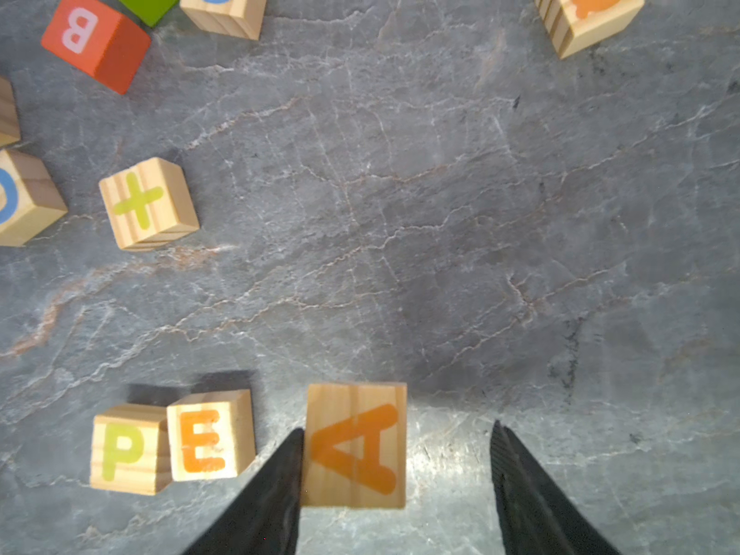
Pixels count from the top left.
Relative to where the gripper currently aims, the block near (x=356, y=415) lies 0.011 metres left and 0.019 metres up.
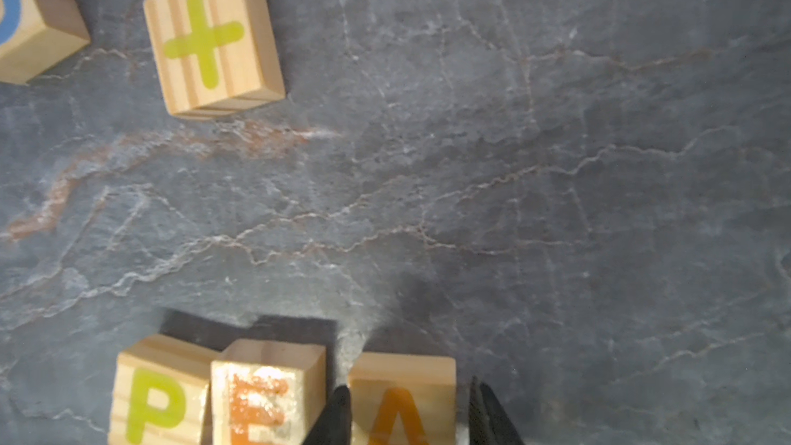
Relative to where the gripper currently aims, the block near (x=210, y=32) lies 0.053 metres left and 0.083 metres up.
